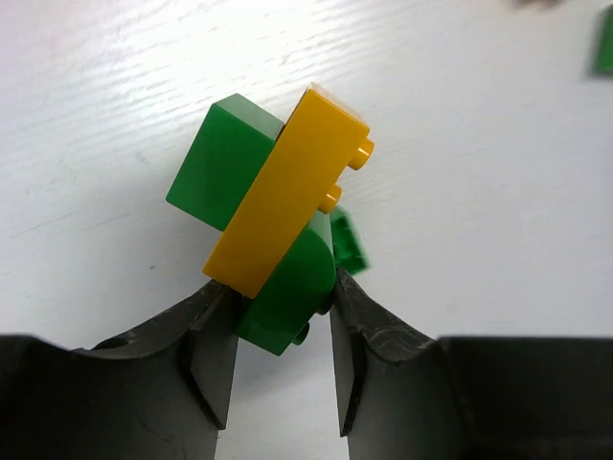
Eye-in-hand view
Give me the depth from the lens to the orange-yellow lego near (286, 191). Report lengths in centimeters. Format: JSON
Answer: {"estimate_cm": 10.5}
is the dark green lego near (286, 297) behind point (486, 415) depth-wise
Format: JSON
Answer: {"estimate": true}
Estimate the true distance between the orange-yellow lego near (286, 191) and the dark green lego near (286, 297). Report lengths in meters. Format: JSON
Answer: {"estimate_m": 0.036}
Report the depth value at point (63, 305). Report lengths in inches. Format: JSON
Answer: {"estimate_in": 7.2}
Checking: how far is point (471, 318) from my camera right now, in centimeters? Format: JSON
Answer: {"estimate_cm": 23.7}
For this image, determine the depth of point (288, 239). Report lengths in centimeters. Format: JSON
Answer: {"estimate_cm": 11.1}
